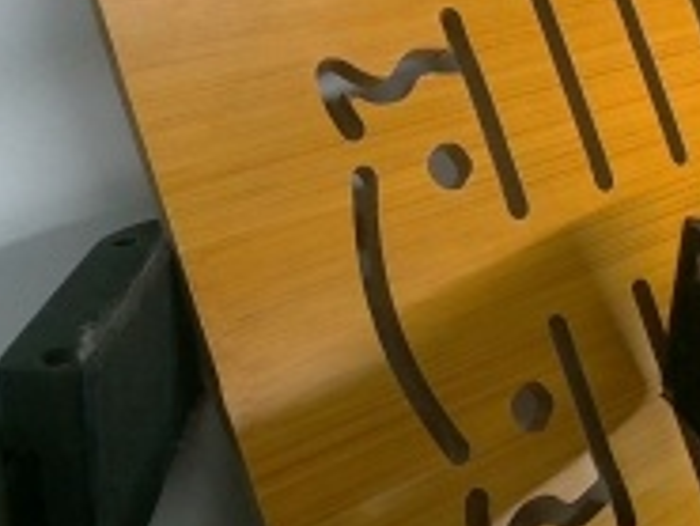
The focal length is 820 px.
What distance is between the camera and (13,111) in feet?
0.360

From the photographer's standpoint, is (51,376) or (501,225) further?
(501,225)

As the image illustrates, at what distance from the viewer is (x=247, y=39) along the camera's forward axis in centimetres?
8.8

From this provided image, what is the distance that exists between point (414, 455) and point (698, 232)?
0.133 feet

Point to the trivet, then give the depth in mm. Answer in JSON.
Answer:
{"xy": [546, 13], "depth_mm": 105}

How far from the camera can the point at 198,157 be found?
0.084 meters

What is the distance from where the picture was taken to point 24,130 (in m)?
0.110

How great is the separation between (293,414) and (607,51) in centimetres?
6.4

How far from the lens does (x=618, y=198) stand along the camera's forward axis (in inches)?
4.08

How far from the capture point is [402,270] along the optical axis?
9.1 centimetres

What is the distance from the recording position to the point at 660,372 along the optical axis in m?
0.101

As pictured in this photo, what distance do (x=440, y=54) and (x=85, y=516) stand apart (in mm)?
62

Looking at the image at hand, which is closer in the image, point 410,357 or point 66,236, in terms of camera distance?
point 410,357

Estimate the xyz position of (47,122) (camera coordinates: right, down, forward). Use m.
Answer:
(-0.041, -0.019, 0.111)

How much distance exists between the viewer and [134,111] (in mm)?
83

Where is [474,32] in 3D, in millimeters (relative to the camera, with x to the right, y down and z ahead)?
(15, -28, 98)

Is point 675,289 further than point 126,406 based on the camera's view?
Yes
